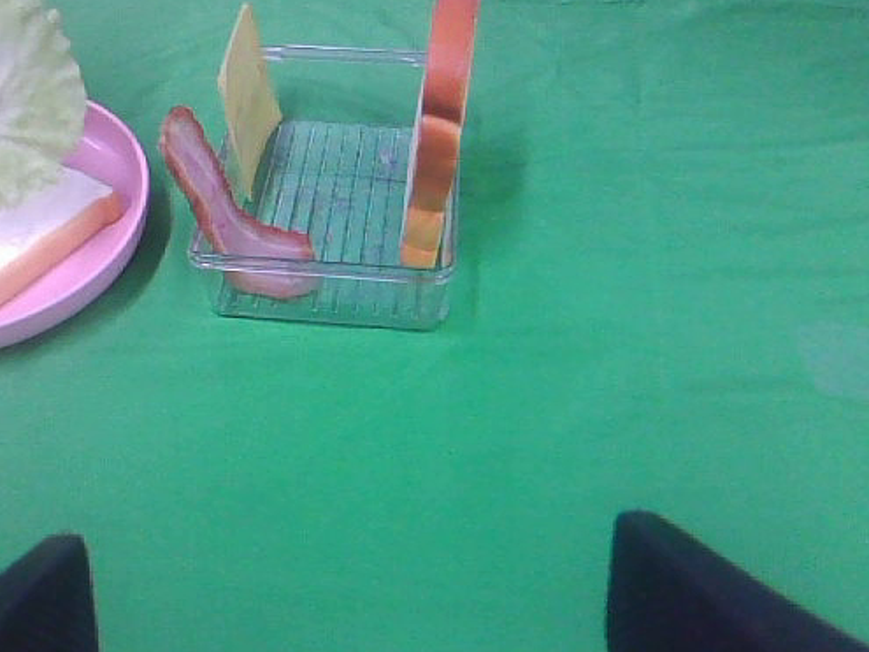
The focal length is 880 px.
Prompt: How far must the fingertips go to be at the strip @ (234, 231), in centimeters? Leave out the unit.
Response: 35.3

